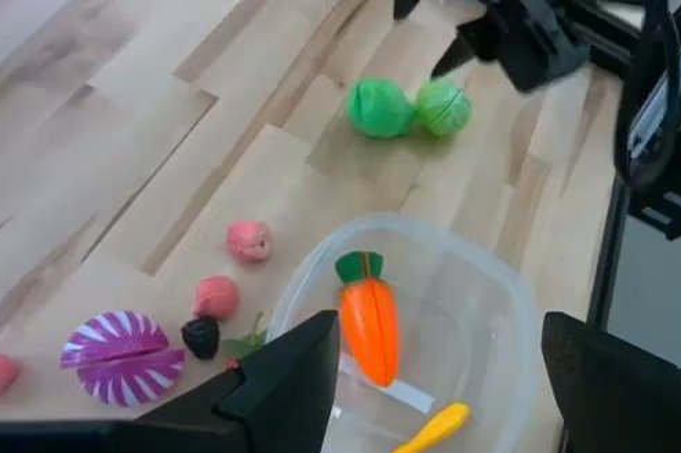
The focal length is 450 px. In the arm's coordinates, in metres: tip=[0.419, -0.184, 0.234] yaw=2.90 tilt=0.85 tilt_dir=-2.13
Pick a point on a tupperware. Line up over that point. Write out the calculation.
Tupperware: pixel (510, 331)
Going straight down, the gripper lands at: (308, 415)
Offset right in the image ≈ 0.154 m
Offset up in the image ≈ 0.068 m
Image right, in the arm's axes = (cos(yaw), sin(yaw)) = (cos(2.90), sin(2.90)) = (-0.971, 0.239)
Image up, in the arm's axes = (-sin(yaw), cos(yaw)) = (-0.239, -0.971)
Move = offset right * image right + offset up * image up = 0.154 * (-0.971, 0.239) + 0.068 * (-0.239, -0.971) = (-0.166, -0.029) m
Target = tip + move = (0.419, -0.184) + (-0.166, -0.029) = (0.253, -0.213) m
Length of the move = sqrt((-0.166)^2 + (-0.029)^2) = 0.169 m
Lined up to begin with (within 0.02 m)? 0.169 >= 0.02, so no
